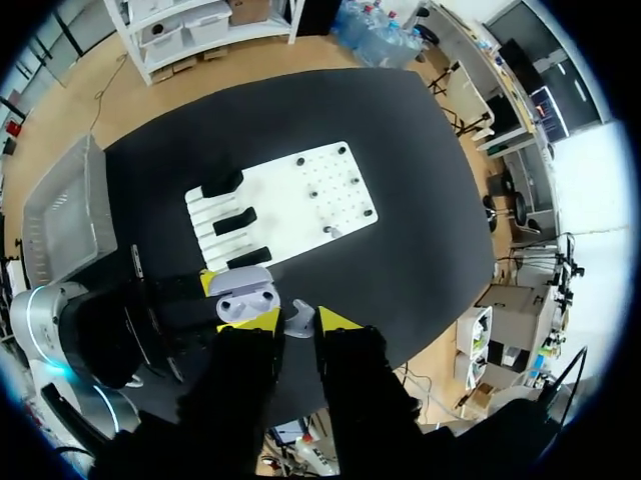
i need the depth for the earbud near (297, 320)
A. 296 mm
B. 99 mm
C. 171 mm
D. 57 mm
B. 99 mm
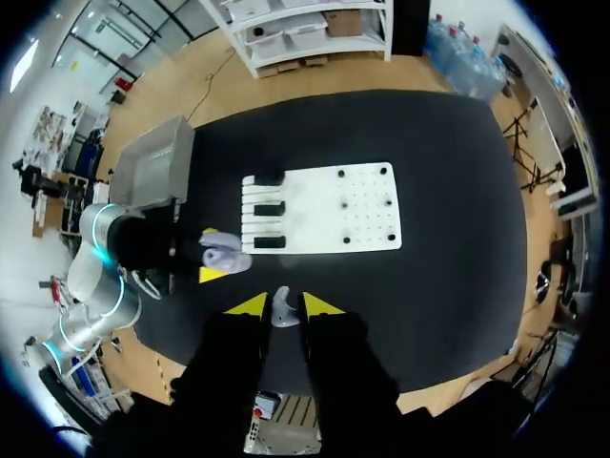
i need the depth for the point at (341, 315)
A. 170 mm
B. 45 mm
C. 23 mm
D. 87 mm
D. 87 mm
